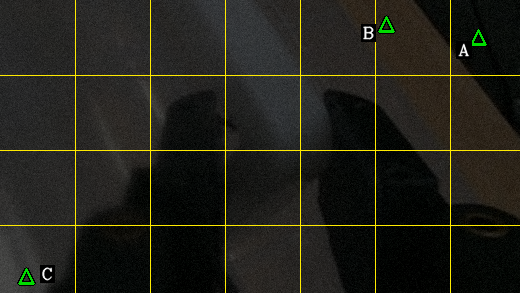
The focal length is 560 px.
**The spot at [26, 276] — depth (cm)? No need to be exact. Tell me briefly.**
It's roughly 24 centimetres from the lens.

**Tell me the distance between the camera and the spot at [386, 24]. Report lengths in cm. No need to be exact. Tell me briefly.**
The spot at [386, 24] sits about 47 centimetres away.

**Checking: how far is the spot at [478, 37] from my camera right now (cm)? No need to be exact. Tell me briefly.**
I'd estimate 152 centimetres.

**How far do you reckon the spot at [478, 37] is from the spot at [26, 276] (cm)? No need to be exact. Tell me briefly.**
Estimated: 150 centimetres.

